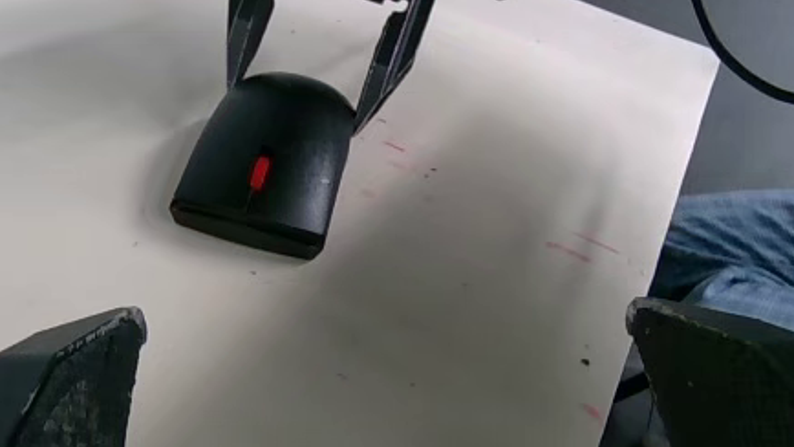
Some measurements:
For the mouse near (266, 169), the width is 57 mm.
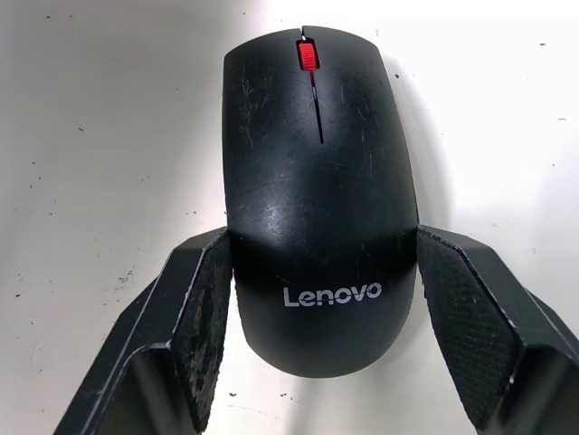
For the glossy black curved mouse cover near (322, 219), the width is 59 mm.
